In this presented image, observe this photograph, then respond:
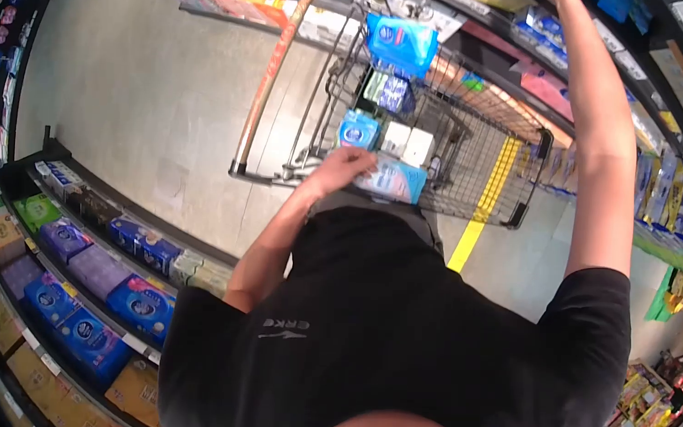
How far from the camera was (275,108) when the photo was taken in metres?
1.29

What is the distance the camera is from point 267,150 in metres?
1.34

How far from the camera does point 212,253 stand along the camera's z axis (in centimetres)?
147.5

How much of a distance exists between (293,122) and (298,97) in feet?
0.41

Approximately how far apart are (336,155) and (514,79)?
768mm

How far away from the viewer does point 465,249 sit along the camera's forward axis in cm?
147.1

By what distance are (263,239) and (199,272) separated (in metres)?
1.09

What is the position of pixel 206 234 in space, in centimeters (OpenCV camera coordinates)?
(-80.2, 13.7, 153.6)

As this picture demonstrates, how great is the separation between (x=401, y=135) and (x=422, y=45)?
21.8 centimetres

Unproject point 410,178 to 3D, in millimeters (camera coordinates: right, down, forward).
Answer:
(157, -79, 623)

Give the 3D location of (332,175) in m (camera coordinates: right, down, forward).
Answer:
(-0.015, -0.060, 0.447)

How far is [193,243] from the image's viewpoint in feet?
4.91

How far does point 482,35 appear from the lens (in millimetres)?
704

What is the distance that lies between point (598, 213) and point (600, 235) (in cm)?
2.2

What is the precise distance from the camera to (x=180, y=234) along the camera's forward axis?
150.6 centimetres

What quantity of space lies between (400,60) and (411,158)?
0.757 feet

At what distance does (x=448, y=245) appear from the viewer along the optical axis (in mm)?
1457

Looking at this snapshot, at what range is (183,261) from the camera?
1.29m
